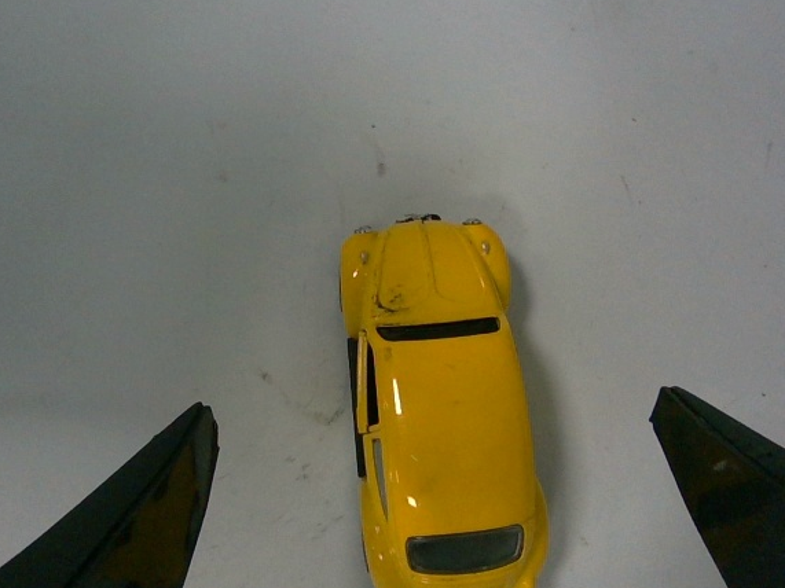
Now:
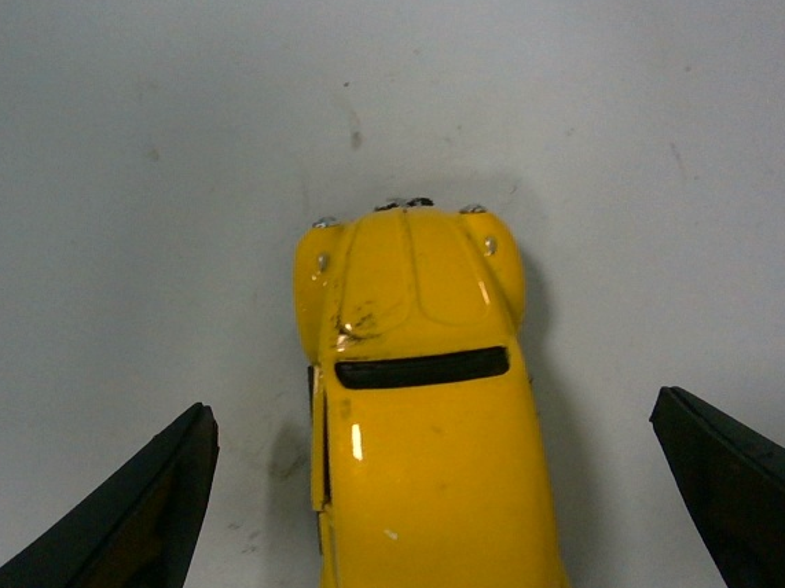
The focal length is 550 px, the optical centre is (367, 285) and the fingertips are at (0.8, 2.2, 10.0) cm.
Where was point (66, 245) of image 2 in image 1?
[154, 247]
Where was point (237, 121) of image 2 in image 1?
[288, 153]
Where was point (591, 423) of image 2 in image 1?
[560, 384]
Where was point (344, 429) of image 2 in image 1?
[387, 367]
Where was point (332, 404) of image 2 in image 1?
[377, 352]
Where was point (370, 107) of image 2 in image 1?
[391, 144]
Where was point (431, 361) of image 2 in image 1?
[444, 326]
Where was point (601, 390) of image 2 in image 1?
[568, 360]
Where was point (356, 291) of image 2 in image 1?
[390, 278]
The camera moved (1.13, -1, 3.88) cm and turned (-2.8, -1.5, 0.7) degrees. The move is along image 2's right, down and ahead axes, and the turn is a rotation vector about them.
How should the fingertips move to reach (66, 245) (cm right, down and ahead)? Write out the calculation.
Match in image 1: (154, 247)
Lens distortion: small
Without the rotation = (154, 247) rotated by (2.8, 1.5, -0.7) degrees = (169, 223)
Disparity in x = 169 - 66 = 103 px
Pixels from centre = 169 - 367 = -198 px
Depth = (focal length × move right - pixels from centre × move ahead) / disparity = (550 × 1.13 - (-198) × 3.88) / 103 = (621.5 - (-768.24)) / 103 = 1389.74 / 103 = 13.5 cm
Right of the camera = (x - centre x) × depth / focal length = (66 - 367) × 13.5 / 550 = -7.4 cm
Down from the camera = (y - centre y) × depth / focal length = (245 - 285) × 13.5 / 550 = -1.0 cm
Offset = (right, down, depth) - fingertips = (-7.4, -1.0, 13.5) - (0.8, 2.2, 10.0) = (-8.2, -3.2, 3.5) cm
Between the fingers? no
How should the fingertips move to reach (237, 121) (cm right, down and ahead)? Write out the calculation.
Match in image 1: (288, 153)
Lens distortion: small
Without the rotation = (288, 153) rotated by (2.8, 1.5, -0.7) degrees = (300, 126)
Disparity in x = 300 - 237 = 63 px
Pixels from centre = 300 - 367 = -67 px
Depth = (focal length × move right - pixels from centre × move ahead) / disparity = (550 × 1.13 - (-67) × 3.88) / 63 = (621.5 - (-259.96)) / 63 = 881.46 / 63 = 14.0 cm
Right of the camera = (x - centre x) × depth / focal length = (237 - 367) × 14.0 / 550 = -3.3 cm
Down from the camera = (y - centre y) × depth / focal length = (121 - 285) × 14.0 / 550 = -4.2 cm
Offset = (right, down, depth) - fingertips = (-3.3, -4.2, 14.0) - (0.8, 2.2, 10.0) = (-4.1, -6.4, 4.0) cm
Between the fingers? no
